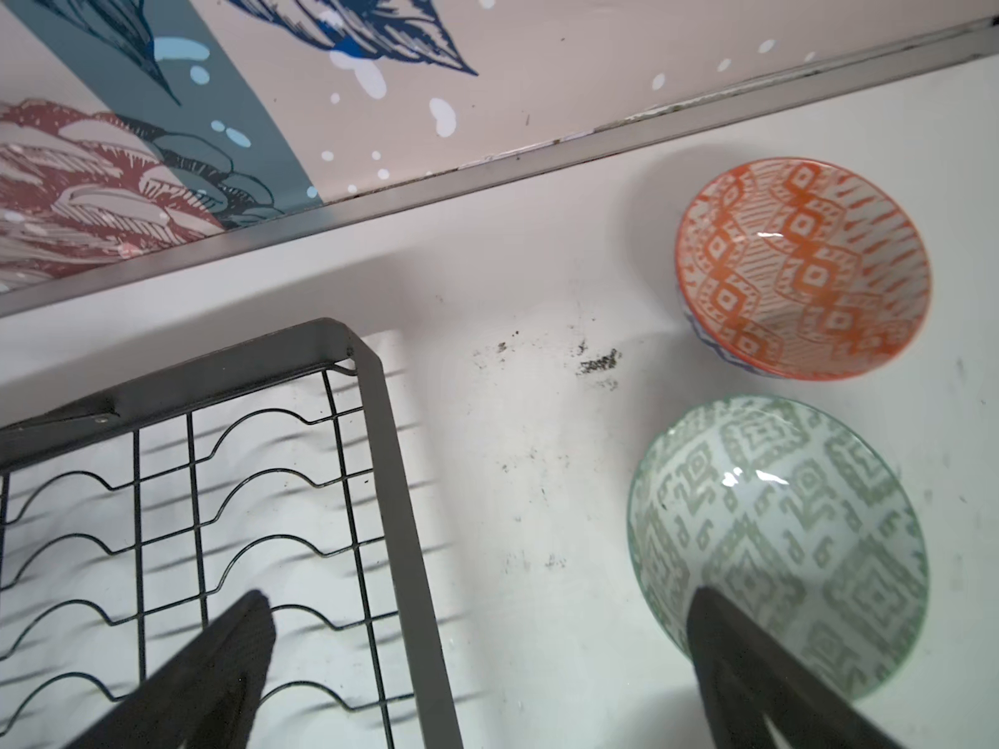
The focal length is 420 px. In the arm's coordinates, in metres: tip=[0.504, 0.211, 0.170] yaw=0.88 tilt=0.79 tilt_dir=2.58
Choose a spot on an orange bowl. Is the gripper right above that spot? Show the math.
Orange bowl: pixel (802, 263)
Going straight down, the gripper lands at: (513, 553)
Gap right in the image ≈ 0.178 m
Gap up in the image ≈ 0.151 m
Image right, in the arm's axes = (cos(yaw), sin(yaw)) = (cos(0.88), sin(0.88)) = (0.637, 0.771)
Image up, in the arm's axes = (-sin(yaw), cos(yaw)) = (-0.771, 0.637)
Move = gap right × image right + gap up × image up = 0.178 × (0.637, 0.771) + 0.151 × (-0.771, 0.637) = (-0.003, 0.233) m
New position = tip + move = (0.504, 0.211) + (-0.003, 0.233) = (0.501, 0.444) m
Distance to move = √((-0.003)² + 0.233²) = 0.233 m
Lined up (within 0.02 m)? 0.233 ≥ 0.02, so no
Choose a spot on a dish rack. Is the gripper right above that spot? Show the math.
Dish rack: pixel (82, 528)
Going straight down, the gripper lands at: (513, 553)
Gap right in the image ≈ -0.257 m
Gap up in the image ≈ 0.014 m
Image right, in the arm's axes = (cos(yaw), sin(yaw)) = (cos(0.88), sin(0.88)) = (0.637, 0.771)
Image up, in the arm's axes = (-sin(yaw), cos(yaw)) = (-0.771, 0.637)
Move = gap right × image right + gap up × image up = -0.257 × (0.637, 0.771) + 0.014 × (-0.771, 0.637) = (-0.175, -0.189) m
New position = tip + move = (0.504, 0.211) + (-0.175, -0.189) = (0.329, 0.022) m
Distance to move = √((-0.175)² + (-0.189)²) = 0.258 m
Lined up (within 0.02 m)? 0.258 ≥ 0.02, so no
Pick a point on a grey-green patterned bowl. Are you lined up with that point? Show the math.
Grey-green patterned bowl: pixel (773, 513)
Going straight down, the gripper lands at: (513, 553)
Gap right in the image ≈ 0.138 m
Gap up in the image ≈ 0.020 m
Image right, in the arm's axes = (cos(yaw), sin(yaw)) = (cos(0.88), sin(0.88)) = (0.637, 0.771)
Image up, in the arm's axes = (-sin(yaw), cos(yaw)) = (-0.771, 0.637)
Move = gap right × image right + gap up × image up = 0.138 × (0.637, 0.771) + 0.020 × (-0.771, 0.637) = (0.072, 0.119) m
New position = tip + move = (0.504, 0.211) + (0.072, 0.119) = (0.576, 0.330) m
Distance to move = √(0.072² + 0.119²) = 0.139 m
Lined up (within 0.02 m)? 0.139 ≥ 0.02, so no
